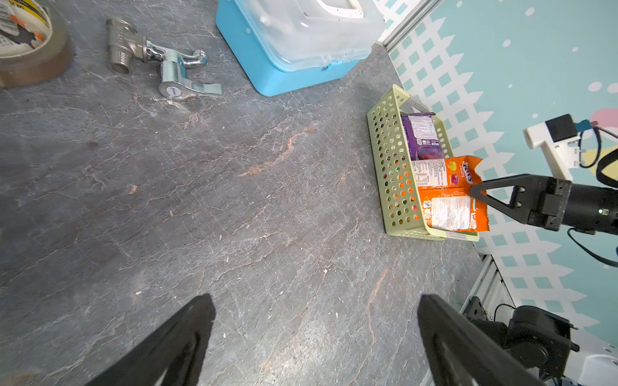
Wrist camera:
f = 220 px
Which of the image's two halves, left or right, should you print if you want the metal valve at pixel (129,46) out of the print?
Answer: right
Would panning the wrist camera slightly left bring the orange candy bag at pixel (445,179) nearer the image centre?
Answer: no
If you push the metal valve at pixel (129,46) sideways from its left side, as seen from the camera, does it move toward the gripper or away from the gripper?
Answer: toward the gripper
